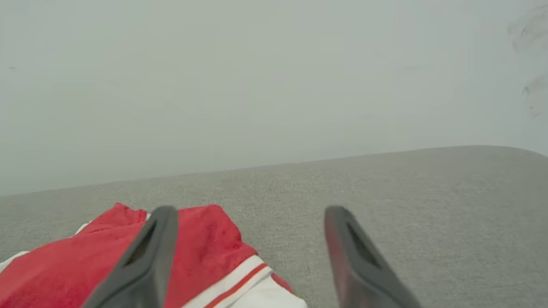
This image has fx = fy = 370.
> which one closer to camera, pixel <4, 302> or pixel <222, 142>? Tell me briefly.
It looks like pixel <4, 302> is nearer.
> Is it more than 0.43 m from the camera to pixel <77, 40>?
yes
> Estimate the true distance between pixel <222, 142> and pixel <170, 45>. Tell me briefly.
Around 0.179 m, point to point.
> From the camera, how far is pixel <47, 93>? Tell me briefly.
Close to 0.621 m.
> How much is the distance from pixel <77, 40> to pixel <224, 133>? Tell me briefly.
Approximately 0.280 m.
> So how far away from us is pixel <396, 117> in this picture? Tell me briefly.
Pixel <396, 117> sits about 0.661 m away.
